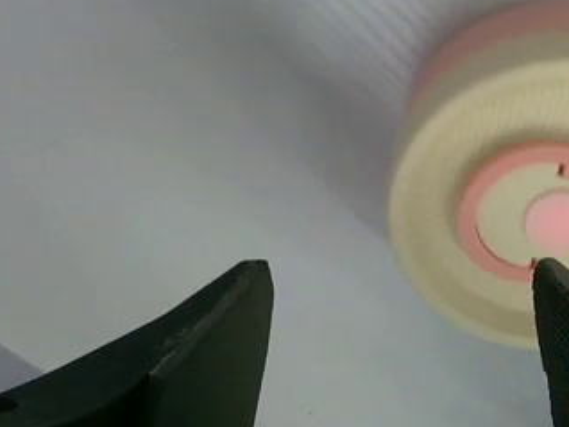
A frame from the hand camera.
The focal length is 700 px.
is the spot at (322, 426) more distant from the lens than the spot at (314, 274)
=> Yep
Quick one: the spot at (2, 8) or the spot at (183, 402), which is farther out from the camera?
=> The spot at (2, 8)
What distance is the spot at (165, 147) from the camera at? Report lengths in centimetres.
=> 32.2 centimetres
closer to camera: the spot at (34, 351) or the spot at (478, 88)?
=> The spot at (478, 88)
